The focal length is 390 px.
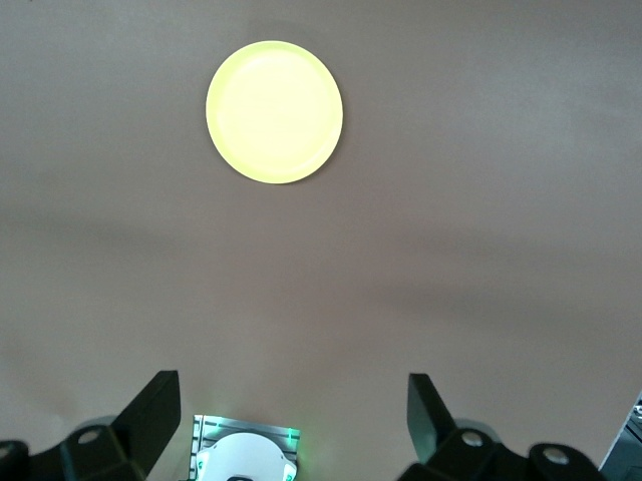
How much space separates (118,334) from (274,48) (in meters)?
0.52

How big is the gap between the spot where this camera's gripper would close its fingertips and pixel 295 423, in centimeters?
60.7

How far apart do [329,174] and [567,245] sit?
385 millimetres

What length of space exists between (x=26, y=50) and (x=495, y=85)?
25.10 inches

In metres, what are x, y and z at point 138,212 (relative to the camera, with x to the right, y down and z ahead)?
(-0.280, -0.044, 0.587)

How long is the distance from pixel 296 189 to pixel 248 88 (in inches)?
6.06

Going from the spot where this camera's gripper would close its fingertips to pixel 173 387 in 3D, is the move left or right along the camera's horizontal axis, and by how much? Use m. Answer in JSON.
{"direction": "left", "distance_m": 0.046}

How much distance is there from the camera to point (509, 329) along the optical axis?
64.3 cm

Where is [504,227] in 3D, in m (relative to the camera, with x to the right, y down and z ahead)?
(0.275, -0.022, 0.590)

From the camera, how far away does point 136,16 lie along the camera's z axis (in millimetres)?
507

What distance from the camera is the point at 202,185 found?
0.57 m

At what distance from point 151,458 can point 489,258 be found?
0.57 metres

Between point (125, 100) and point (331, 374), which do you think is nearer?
point (125, 100)

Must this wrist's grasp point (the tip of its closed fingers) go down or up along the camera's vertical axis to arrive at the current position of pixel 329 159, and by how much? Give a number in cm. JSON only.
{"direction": "up", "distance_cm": 17.9}

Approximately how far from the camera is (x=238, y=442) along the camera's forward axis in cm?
68.3

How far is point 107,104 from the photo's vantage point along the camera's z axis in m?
0.54

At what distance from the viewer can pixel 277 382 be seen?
0.68m

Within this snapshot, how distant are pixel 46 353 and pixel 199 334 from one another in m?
0.27

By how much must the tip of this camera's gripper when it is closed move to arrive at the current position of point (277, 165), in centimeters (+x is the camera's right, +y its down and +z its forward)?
(-5.6, -16.9, 39.5)

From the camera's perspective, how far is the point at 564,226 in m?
0.59

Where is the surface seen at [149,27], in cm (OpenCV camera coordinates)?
(-23.0, -28.5, 51.0)

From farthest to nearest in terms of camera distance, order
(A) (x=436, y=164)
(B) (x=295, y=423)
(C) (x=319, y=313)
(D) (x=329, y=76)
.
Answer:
1. (B) (x=295, y=423)
2. (C) (x=319, y=313)
3. (A) (x=436, y=164)
4. (D) (x=329, y=76)

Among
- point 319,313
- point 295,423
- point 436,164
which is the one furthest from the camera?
point 295,423

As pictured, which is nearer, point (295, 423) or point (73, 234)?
point (73, 234)

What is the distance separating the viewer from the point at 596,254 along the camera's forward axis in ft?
1.97

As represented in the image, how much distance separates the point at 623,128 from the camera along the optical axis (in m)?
0.55

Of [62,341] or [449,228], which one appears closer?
[449,228]
